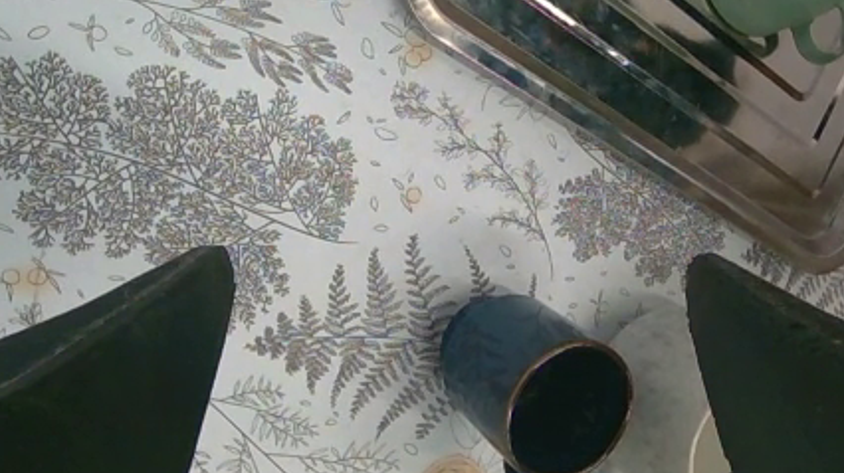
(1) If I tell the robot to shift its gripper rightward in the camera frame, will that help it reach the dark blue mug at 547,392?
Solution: Yes.
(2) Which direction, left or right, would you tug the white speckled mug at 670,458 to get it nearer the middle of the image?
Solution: Left.
